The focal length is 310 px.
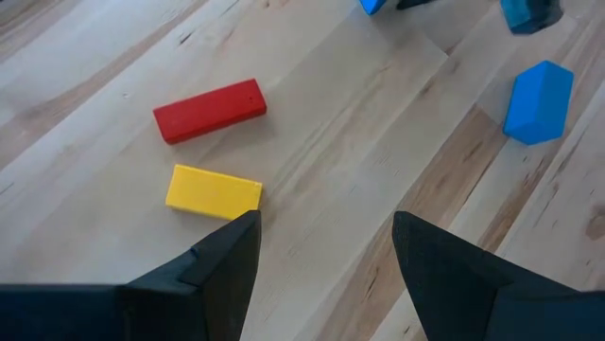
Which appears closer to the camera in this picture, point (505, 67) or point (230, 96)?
point (230, 96)

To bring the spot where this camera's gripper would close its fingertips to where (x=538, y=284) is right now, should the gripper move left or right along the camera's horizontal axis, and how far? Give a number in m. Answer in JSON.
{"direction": "right", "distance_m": 0.037}

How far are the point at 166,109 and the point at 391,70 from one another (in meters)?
0.184

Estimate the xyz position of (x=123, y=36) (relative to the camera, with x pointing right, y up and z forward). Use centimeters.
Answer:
(-13.8, 10.4, 23.0)

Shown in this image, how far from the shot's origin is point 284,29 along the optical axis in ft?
0.831

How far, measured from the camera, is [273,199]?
228 mm

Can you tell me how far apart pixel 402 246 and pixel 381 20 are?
9.33 inches

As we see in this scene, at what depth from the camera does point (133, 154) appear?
0.217m

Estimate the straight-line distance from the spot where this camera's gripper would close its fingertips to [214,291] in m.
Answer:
0.056

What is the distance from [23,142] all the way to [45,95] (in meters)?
0.036

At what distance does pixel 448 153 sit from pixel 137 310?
26.6 cm

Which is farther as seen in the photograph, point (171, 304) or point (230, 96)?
point (230, 96)

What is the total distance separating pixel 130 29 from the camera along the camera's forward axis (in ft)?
0.762

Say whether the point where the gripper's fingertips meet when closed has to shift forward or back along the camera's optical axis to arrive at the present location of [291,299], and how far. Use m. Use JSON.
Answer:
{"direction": "forward", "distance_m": 0.108}

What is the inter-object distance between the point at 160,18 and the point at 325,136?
15.9 centimetres

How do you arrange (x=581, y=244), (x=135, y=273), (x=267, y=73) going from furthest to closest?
(x=581, y=244), (x=267, y=73), (x=135, y=273)

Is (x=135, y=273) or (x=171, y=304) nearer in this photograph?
(x=171, y=304)

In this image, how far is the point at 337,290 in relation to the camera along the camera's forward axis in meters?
0.224

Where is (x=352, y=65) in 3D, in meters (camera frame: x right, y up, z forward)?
(0.040, 0.091, 0.258)

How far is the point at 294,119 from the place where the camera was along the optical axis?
9.50 inches

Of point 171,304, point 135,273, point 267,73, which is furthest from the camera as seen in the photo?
point 267,73

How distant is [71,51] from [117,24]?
0.039 metres

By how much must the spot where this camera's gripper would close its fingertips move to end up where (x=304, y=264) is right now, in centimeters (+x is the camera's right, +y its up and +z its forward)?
(-1.0, -4.8, 11.4)

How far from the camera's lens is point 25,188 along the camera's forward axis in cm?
20.2

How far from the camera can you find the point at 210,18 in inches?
9.62

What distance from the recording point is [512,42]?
0.955 feet

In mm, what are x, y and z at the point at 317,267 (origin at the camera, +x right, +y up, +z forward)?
(9, -69, 225)
